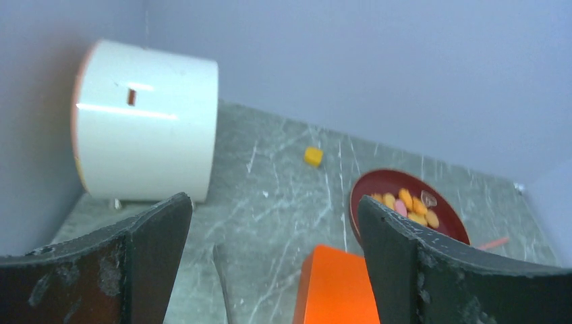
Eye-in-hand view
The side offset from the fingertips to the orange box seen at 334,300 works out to 0.083 meters to the right.
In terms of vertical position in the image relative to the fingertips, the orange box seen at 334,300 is further down.
